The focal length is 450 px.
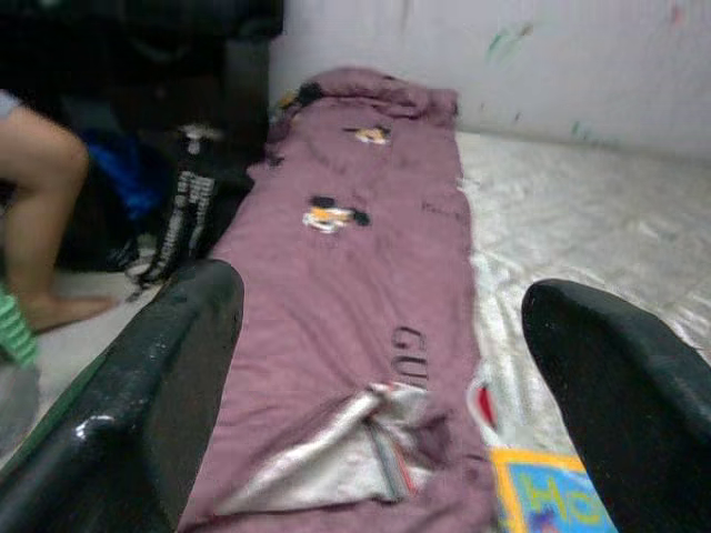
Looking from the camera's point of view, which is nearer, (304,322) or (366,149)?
(304,322)

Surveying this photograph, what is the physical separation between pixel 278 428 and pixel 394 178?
2.266ft

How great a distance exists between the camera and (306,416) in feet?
1.38

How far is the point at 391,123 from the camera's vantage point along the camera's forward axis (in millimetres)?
1298

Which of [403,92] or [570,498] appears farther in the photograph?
[403,92]

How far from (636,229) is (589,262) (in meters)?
0.24

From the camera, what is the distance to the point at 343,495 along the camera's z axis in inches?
15.70

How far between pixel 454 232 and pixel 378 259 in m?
0.19

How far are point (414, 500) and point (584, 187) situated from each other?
1.03 metres

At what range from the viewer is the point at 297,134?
1.17 metres

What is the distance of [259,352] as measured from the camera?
1.761 ft

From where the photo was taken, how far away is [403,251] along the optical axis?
759 mm

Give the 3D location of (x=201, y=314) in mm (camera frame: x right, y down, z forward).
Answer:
(-26, 8, 75)

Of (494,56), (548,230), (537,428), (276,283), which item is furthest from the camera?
(494,56)

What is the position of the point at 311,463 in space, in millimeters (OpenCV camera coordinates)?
(-40, 172, 393)

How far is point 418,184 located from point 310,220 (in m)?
0.28

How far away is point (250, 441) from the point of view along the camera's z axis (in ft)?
1.31

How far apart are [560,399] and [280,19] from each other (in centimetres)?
119.7

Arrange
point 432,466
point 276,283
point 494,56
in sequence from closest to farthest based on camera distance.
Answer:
point 432,466 → point 276,283 → point 494,56

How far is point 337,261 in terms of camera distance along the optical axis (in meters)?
0.72

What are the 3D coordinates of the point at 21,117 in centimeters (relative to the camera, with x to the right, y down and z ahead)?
(-62.8, -28.0, 84.5)

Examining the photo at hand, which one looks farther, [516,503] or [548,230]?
[548,230]

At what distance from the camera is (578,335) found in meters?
0.08
